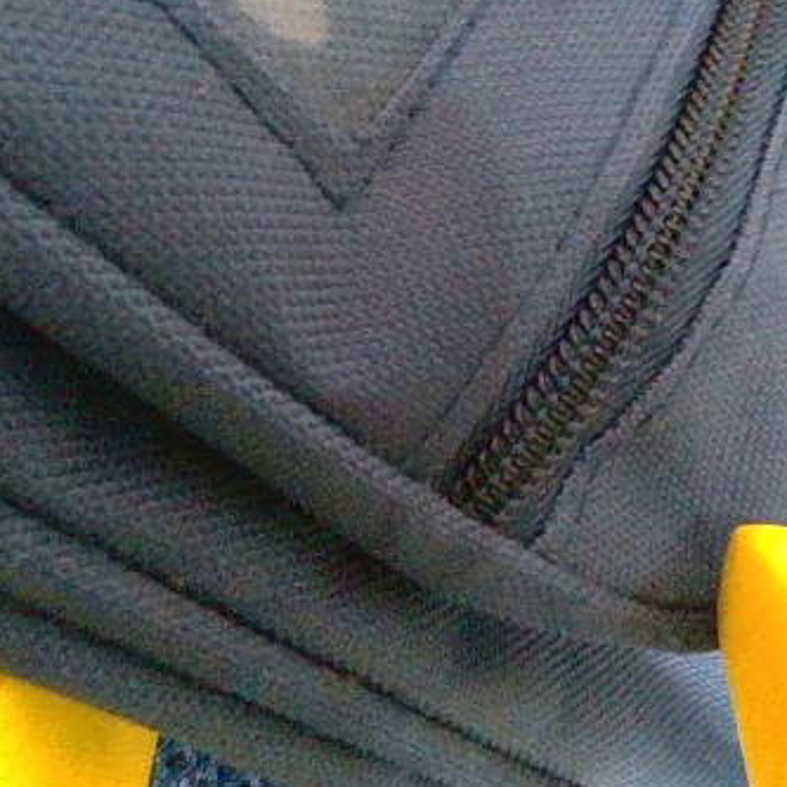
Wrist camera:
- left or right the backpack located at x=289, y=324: left
